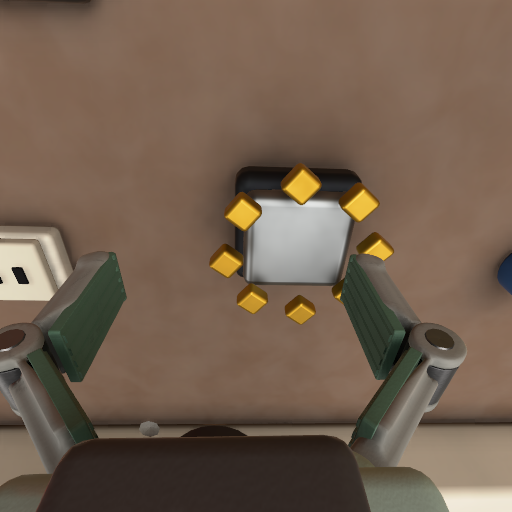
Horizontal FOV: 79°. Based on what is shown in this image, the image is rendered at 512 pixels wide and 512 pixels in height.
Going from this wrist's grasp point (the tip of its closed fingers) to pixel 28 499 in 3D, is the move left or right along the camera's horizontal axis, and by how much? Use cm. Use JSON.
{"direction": "left", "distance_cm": 2.4}

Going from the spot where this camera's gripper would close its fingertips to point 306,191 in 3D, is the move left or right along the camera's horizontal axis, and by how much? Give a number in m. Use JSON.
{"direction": "right", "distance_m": 0.038}

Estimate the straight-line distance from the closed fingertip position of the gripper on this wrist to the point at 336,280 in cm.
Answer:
12.1

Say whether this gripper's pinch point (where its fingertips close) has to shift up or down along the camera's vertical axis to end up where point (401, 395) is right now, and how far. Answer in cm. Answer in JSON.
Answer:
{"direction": "down", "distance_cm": 2.6}

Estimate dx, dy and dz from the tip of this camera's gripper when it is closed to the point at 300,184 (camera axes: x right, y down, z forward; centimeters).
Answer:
(3.4, -4.8, 3.9)

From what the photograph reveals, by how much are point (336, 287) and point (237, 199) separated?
3.91 inches

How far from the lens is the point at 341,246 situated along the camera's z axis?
217mm

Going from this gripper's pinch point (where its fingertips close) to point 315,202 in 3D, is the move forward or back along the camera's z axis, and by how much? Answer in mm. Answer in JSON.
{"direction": "forward", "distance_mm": 63}

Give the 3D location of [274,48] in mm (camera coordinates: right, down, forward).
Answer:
(11, -126, 189)

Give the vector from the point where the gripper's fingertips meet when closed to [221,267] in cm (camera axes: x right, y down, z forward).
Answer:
(-1.3, -0.1, 6.9)

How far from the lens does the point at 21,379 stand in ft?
0.274

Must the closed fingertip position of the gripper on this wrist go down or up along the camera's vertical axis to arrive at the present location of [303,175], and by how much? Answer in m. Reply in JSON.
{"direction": "up", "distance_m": 0.053}

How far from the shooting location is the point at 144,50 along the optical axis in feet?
0.617

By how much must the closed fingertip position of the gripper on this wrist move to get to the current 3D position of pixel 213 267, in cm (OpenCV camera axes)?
(-1.9, -0.1, 6.9)

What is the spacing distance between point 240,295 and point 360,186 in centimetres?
10.9

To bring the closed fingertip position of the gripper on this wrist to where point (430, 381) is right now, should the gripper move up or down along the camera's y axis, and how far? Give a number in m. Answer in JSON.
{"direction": "down", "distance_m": 0.027}

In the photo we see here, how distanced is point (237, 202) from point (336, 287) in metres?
0.098

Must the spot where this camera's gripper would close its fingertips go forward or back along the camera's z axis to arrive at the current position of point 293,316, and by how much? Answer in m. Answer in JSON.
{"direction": "forward", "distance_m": 0.095}

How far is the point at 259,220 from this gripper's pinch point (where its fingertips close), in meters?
0.076

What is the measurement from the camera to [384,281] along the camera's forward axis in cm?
11.4
